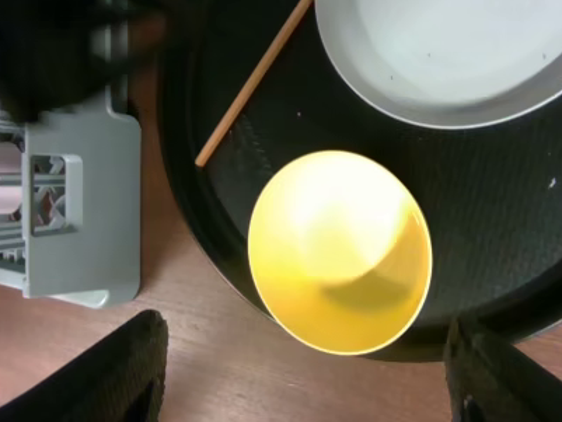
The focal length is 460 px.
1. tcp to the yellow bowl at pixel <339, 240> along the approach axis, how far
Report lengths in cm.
18.5
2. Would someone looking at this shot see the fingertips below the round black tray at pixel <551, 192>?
Yes
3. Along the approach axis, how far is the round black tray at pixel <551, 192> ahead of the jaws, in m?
0.158
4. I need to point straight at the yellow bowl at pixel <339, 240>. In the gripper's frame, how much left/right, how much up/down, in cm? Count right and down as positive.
[+2.3, +9.9]
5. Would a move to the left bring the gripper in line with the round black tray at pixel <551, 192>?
No
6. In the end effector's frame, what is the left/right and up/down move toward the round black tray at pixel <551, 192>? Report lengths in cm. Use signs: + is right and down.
[+14.1, +4.9]
